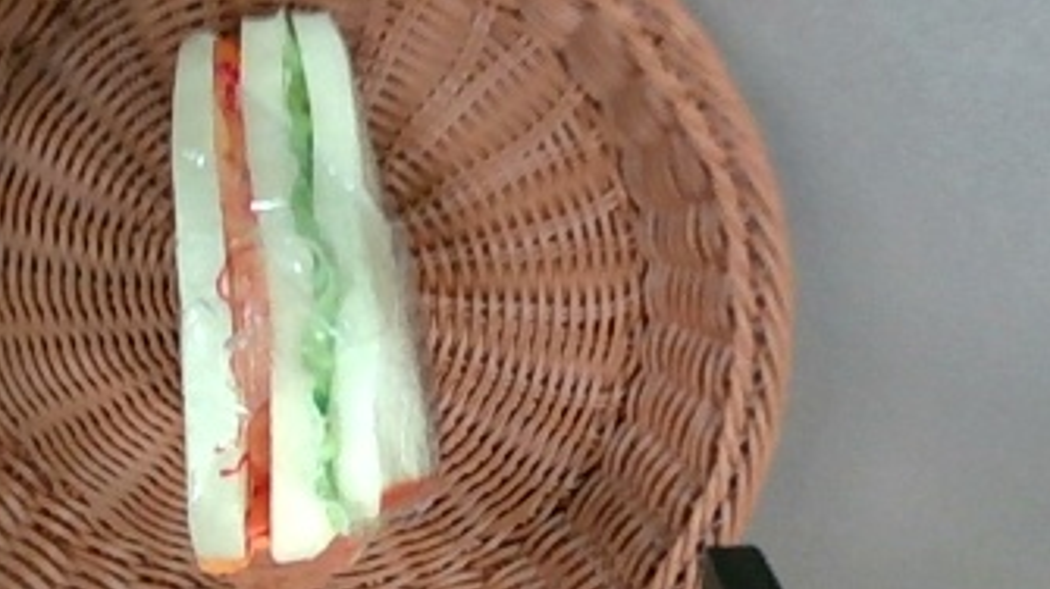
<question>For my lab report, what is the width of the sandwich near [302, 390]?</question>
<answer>approximately 5.4 centimeters</answer>
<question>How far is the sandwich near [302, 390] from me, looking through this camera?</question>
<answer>approximately 28.0 centimeters</answer>
